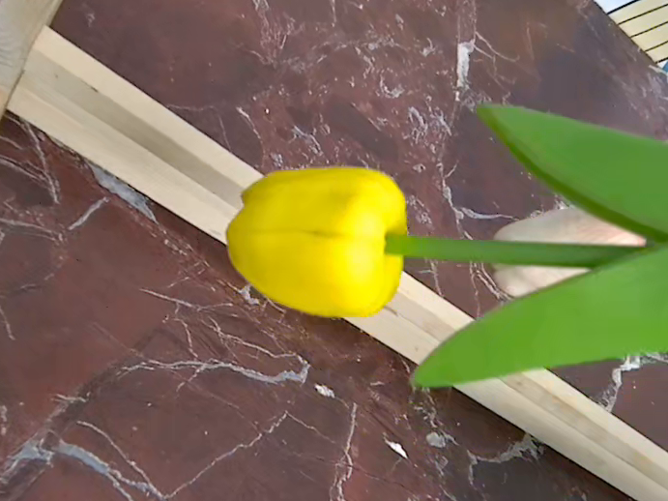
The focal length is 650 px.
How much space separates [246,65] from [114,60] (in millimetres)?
74

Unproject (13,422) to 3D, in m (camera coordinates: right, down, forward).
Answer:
(-0.119, 0.059, 0.222)

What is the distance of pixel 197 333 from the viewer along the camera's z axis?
27.9cm

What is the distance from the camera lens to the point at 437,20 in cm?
44.9

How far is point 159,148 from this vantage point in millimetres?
246

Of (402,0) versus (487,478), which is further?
(402,0)

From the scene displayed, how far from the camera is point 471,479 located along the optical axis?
0.36 meters

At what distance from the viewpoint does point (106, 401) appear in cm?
24.6

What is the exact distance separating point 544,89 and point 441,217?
16.4cm

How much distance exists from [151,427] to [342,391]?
0.10m

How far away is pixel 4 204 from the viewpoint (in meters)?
0.24

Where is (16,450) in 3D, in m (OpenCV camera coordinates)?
(-0.116, 0.069, 0.220)

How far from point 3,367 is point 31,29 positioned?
11.3 cm

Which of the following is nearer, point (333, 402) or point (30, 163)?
point (30, 163)

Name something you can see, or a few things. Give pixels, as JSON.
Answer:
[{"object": "hanging yellow tulip", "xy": [317, 241]}]

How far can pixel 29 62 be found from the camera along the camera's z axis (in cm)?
21.9

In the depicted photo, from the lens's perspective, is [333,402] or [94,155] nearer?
[94,155]

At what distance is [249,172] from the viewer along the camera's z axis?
261mm
